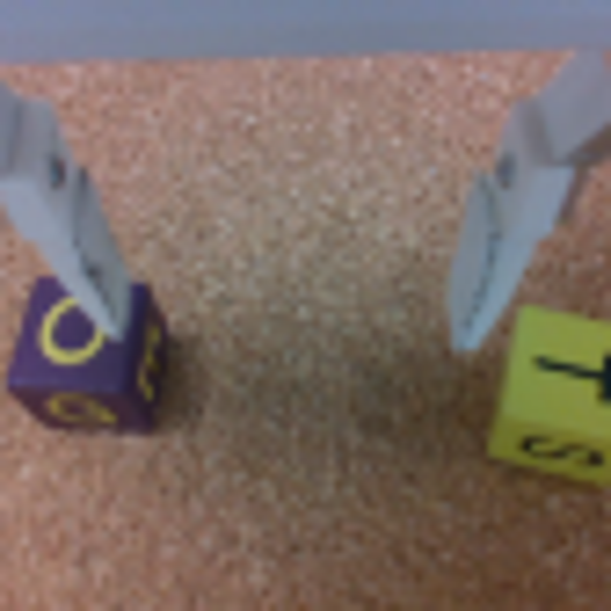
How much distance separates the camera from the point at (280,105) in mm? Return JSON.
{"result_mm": 304}
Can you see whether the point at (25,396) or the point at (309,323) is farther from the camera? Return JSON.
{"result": "point at (309,323)"}
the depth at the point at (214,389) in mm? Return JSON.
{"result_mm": 245}
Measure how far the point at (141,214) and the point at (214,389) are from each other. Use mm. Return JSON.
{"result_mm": 77}
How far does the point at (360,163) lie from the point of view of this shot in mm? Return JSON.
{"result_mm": 287}
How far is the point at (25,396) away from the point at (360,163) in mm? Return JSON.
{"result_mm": 144}
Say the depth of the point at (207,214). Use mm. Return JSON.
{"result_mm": 280}
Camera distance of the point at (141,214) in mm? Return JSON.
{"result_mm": 281}
